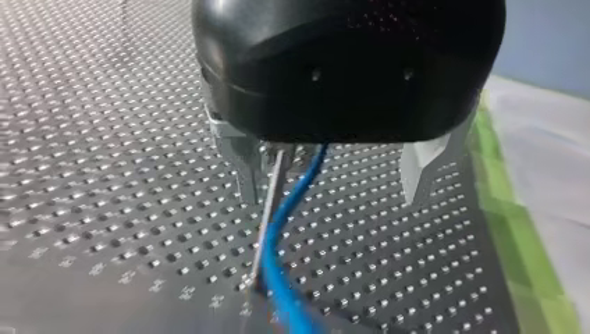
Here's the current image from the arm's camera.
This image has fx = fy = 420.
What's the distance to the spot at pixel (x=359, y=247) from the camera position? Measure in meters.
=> ~0.341 m
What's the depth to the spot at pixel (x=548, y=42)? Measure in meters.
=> ~0.948 m
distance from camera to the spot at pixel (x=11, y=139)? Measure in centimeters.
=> ~35.5 cm
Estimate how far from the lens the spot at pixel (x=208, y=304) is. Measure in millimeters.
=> ~272 mm
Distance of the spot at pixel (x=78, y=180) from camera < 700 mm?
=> Yes
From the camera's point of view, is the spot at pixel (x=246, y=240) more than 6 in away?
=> Yes
